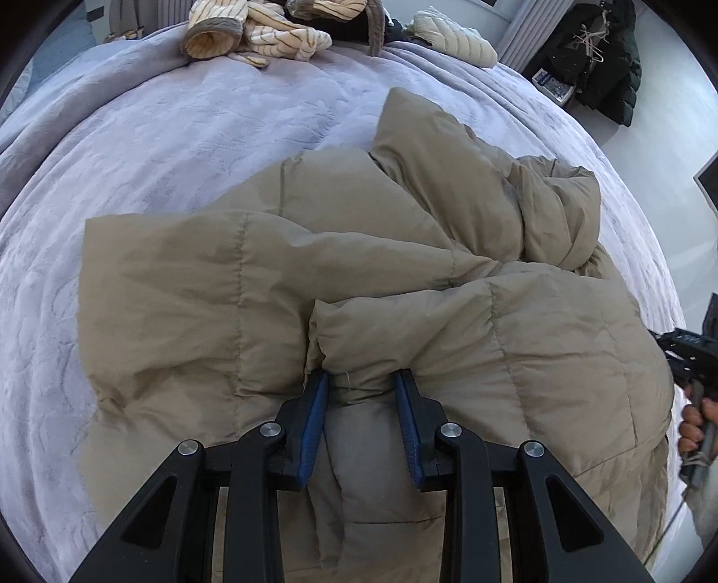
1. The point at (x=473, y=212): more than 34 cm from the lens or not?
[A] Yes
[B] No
B
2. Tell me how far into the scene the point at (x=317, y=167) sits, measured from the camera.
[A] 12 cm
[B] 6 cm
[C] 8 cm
A
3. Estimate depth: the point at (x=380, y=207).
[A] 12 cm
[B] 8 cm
A
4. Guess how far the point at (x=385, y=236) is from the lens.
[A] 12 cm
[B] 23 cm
A
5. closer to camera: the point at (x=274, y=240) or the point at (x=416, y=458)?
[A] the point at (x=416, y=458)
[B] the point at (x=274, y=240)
A
